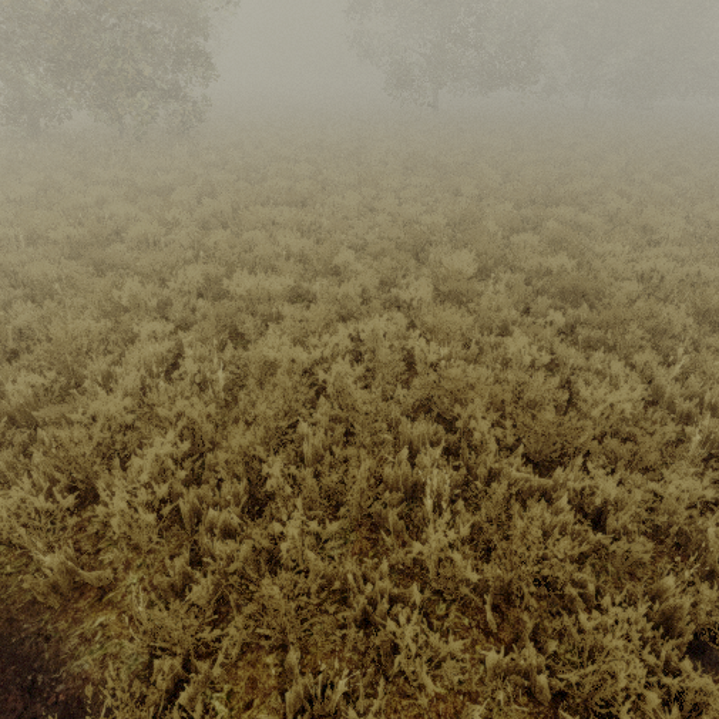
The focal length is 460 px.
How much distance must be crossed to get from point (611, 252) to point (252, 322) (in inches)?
266

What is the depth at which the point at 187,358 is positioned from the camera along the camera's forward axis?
5.41 m

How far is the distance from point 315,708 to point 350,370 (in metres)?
2.93

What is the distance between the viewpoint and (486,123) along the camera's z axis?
28211 millimetres

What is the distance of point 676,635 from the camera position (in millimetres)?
3132

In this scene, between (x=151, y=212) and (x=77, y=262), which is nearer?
(x=77, y=262)

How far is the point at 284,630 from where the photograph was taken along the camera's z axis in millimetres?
3110

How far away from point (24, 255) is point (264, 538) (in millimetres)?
7646

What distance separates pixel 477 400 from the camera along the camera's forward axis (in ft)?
14.9

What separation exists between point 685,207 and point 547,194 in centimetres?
368

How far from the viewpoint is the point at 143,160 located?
14703 mm

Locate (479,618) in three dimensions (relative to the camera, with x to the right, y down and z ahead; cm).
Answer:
(87, 186, 336)

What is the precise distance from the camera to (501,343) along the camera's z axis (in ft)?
19.8

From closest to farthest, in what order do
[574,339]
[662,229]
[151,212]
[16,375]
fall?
[16,375], [574,339], [662,229], [151,212]

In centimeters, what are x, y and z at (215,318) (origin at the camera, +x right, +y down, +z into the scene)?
(-201, -60, 646)

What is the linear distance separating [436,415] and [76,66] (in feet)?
55.0

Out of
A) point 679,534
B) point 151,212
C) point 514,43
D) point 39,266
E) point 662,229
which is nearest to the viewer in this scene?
point 679,534

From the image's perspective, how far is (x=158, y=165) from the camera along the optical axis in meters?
14.4

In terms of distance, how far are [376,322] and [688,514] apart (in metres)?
3.75

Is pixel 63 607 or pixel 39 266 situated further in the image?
pixel 39 266

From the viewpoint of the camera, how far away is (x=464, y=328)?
5776 millimetres

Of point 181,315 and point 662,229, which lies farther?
point 662,229

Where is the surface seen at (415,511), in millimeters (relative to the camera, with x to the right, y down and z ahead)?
(485, 1305, 3990)
